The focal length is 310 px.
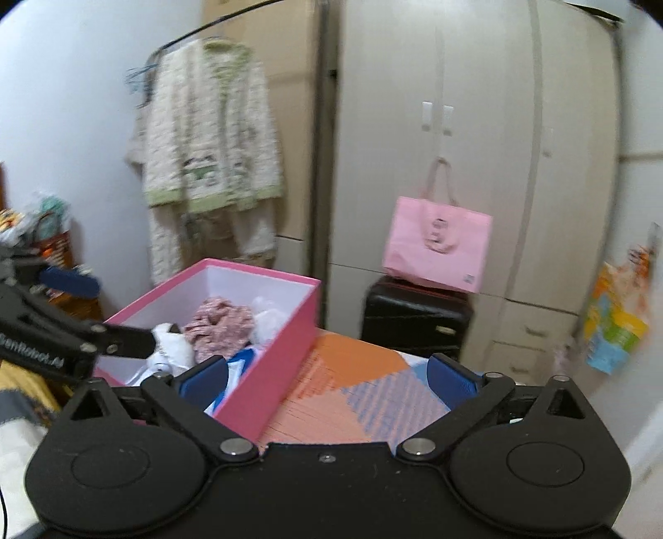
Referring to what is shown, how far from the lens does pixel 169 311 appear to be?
16.35 inches

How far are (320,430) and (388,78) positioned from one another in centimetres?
104.5

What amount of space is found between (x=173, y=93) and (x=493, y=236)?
3.800ft

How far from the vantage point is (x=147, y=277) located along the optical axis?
1503 millimetres

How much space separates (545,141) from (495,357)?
848 millimetres

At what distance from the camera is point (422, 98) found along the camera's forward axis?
2.783 ft

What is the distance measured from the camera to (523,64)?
2.154ft

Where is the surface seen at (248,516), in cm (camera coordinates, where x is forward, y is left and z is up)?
(3.8, 1.2, -3.6)

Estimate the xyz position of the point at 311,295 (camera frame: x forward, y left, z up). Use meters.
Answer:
(0.416, 0.021, -0.010)

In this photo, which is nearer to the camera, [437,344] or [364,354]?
[364,354]

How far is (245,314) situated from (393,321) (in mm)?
642

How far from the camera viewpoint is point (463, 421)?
0.062 m

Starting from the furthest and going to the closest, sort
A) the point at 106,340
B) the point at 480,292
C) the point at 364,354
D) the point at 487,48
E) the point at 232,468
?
the point at 480,292 > the point at 487,48 > the point at 364,354 > the point at 106,340 > the point at 232,468

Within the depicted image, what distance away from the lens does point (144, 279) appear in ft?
4.868

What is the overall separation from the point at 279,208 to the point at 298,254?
0.223m

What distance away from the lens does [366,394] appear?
0.391 m

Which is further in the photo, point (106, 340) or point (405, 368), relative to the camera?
point (405, 368)

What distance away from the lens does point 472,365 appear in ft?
3.792

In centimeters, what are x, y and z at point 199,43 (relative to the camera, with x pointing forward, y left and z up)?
(72.8, 43.1, 82.8)

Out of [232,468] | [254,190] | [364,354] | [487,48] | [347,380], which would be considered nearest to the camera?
[232,468]

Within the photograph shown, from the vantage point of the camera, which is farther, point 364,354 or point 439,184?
point 439,184

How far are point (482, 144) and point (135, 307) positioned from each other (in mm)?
1029

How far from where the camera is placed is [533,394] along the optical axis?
0.073m
